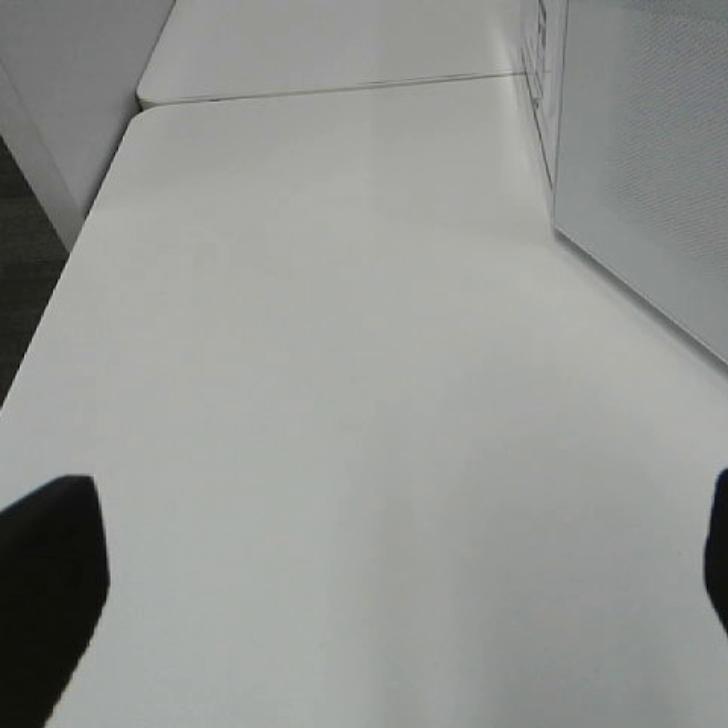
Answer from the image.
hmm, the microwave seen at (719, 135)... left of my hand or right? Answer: right
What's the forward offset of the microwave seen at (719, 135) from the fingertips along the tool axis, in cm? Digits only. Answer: 27.0
